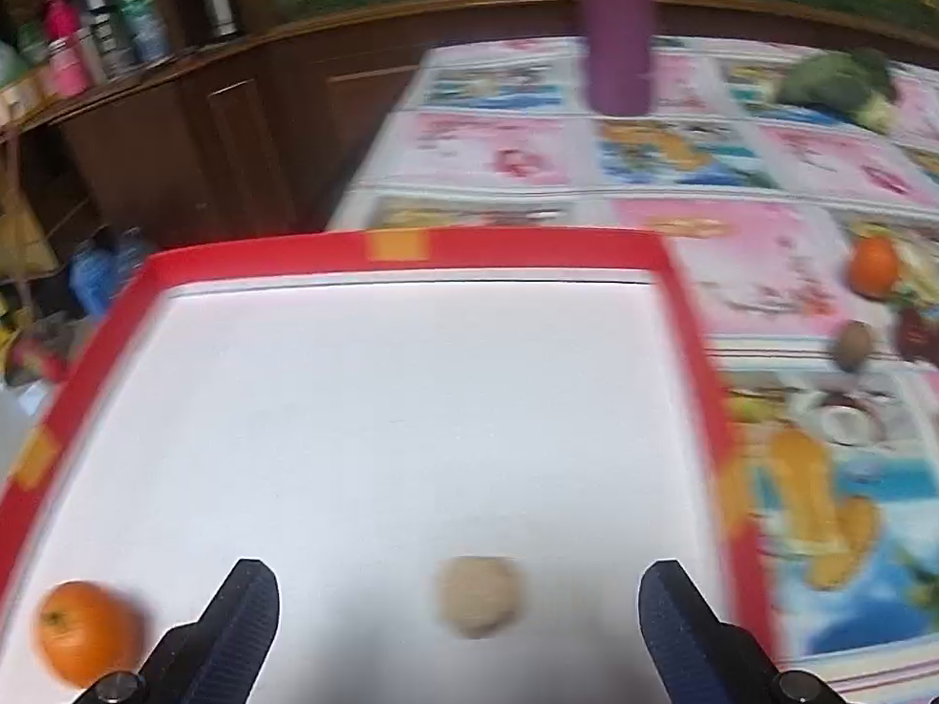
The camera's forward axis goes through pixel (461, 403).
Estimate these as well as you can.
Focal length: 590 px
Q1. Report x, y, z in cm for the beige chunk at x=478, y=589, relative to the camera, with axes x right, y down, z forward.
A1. (0.5, 5.0, 16.0)

